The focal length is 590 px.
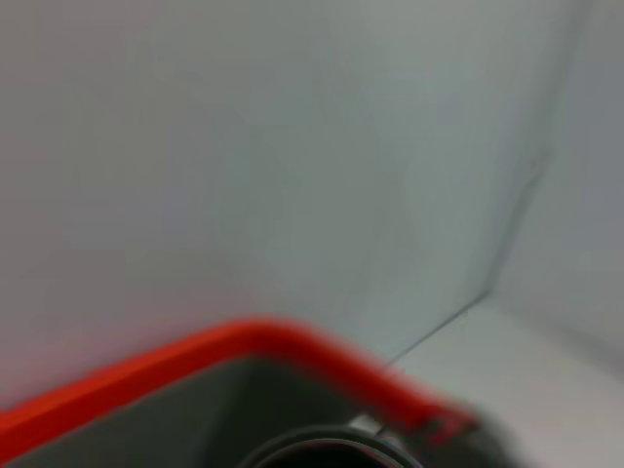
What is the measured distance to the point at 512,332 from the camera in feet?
2.294

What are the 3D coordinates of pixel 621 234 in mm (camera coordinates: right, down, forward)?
(393, -4, 747)

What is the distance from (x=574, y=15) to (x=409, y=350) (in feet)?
1.194

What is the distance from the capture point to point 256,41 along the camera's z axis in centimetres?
27.1

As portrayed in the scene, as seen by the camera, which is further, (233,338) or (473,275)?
(473,275)

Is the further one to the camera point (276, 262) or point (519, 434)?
point (519, 434)

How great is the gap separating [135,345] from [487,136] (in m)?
0.365

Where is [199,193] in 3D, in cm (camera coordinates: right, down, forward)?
(-5.2, -2.2, 28.9)

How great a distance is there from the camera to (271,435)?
1.296 feet

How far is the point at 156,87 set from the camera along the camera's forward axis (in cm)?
24.2

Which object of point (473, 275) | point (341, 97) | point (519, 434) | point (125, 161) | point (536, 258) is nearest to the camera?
point (125, 161)

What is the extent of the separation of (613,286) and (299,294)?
0.544m

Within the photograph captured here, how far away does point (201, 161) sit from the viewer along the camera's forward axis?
0.280 m

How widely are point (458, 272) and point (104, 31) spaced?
1.673 ft

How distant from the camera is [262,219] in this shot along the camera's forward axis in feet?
1.102

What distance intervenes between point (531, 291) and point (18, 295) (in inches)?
27.23

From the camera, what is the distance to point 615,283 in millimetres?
770

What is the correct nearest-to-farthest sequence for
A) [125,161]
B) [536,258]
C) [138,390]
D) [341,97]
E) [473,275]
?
[125,161] → [138,390] → [341,97] → [473,275] → [536,258]

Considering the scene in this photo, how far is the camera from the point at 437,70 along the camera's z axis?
1.335 feet

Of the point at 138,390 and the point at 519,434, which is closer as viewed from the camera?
the point at 138,390

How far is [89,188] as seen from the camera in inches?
9.53

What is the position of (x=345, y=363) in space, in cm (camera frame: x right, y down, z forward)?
(2.4, 7.6, 35.8)

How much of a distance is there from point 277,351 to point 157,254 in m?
0.115
